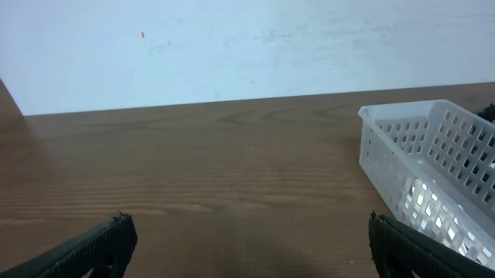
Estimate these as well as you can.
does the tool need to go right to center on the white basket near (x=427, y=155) yes
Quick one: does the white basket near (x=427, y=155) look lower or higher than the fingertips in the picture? higher
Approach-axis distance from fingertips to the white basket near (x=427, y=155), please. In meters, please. 0.256
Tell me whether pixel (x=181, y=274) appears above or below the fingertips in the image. below
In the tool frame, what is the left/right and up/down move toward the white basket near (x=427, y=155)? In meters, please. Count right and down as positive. [0.267, 0.114]
